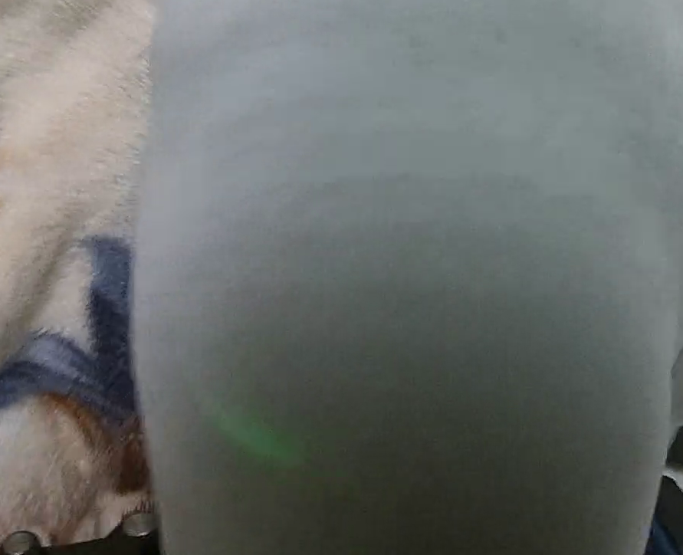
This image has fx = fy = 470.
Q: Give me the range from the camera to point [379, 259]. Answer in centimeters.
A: 4.9cm
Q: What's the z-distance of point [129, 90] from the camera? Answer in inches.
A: 4.8in
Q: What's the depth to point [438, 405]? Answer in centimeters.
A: 4.6cm
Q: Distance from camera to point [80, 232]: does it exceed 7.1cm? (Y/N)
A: Y
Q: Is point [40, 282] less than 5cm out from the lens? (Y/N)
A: N
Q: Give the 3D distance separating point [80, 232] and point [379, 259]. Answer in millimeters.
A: 104mm
